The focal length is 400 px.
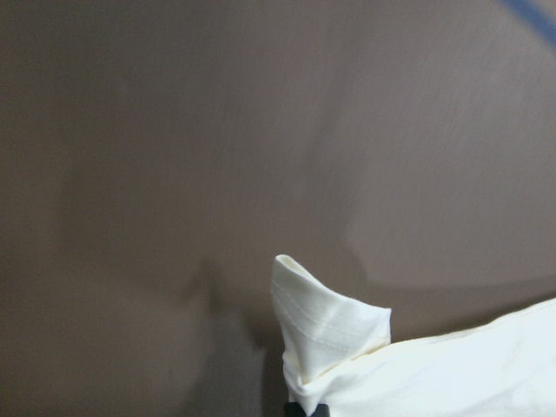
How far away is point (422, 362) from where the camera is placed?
0.18 m

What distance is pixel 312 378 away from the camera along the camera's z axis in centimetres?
15.7

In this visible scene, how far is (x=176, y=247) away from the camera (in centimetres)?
17.9

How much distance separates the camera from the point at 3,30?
0.542 feet

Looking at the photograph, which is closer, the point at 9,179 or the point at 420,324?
the point at 9,179

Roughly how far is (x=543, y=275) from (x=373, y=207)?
0.309 ft

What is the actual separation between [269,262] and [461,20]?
143 millimetres

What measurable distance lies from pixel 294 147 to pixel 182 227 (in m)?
0.06

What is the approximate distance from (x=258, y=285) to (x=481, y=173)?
11.8 cm

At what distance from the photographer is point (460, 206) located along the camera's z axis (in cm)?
19.1

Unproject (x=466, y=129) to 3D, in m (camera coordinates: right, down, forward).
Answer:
(0.089, -0.039, 0.190)

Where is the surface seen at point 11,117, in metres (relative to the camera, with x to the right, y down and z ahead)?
(-0.111, -0.039, 0.168)

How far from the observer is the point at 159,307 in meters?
0.18

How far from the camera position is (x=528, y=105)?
0.19 metres

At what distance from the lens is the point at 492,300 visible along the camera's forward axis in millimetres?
197

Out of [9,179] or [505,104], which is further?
[505,104]

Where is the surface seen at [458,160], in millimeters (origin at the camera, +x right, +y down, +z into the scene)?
(85, -24, 190)

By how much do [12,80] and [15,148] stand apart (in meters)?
0.03

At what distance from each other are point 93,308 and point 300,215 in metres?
0.10

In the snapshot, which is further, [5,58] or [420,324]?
[420,324]

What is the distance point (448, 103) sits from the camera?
0.618 feet
